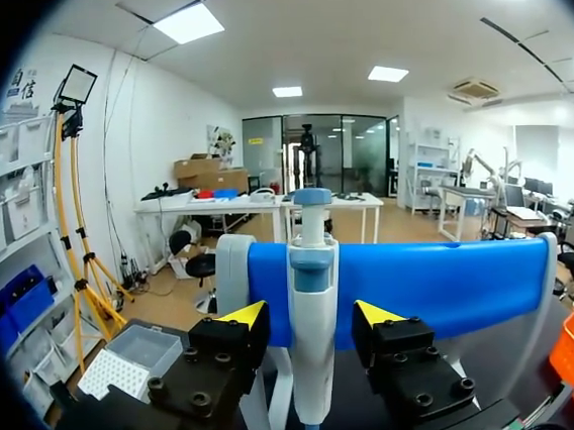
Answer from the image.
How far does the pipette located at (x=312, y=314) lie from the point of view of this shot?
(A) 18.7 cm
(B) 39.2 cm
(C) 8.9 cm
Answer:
C
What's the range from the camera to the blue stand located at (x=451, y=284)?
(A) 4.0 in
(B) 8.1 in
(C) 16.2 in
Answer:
A
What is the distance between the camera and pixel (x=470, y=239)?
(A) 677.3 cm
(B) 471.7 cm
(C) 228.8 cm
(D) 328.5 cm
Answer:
C
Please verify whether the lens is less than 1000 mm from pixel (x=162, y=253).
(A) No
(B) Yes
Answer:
A
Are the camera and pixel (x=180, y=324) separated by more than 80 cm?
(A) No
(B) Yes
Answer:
B
